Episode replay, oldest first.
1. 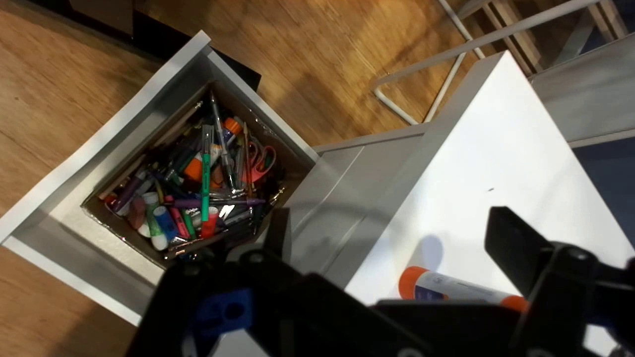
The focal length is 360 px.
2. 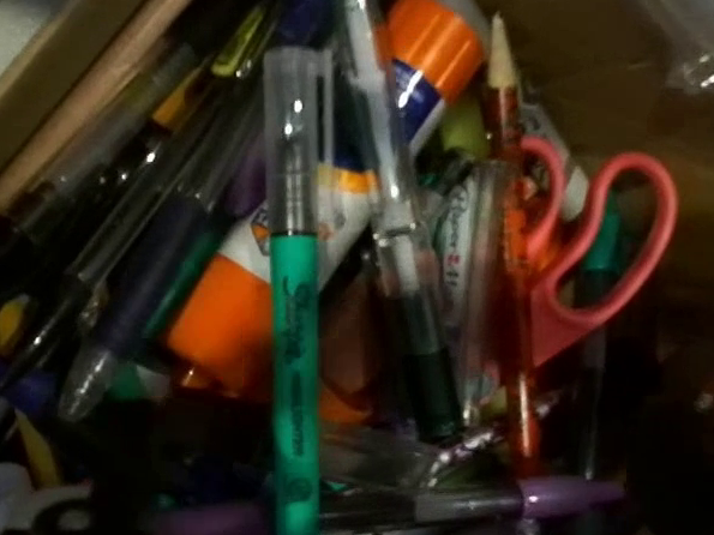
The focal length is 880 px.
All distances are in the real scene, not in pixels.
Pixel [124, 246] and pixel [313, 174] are 4cm apart.
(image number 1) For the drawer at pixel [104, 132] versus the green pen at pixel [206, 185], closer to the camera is the drawer.
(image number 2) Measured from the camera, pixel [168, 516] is 19cm away.
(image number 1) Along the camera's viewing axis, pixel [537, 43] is 147cm out.
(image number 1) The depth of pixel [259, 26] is 97cm.
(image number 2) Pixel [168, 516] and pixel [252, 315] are 5cm apart.
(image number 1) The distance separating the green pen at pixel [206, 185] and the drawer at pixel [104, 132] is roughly 13cm.
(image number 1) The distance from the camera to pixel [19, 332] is 75cm.
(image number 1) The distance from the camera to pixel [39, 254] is 39cm.
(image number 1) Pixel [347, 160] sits 44cm from the camera.
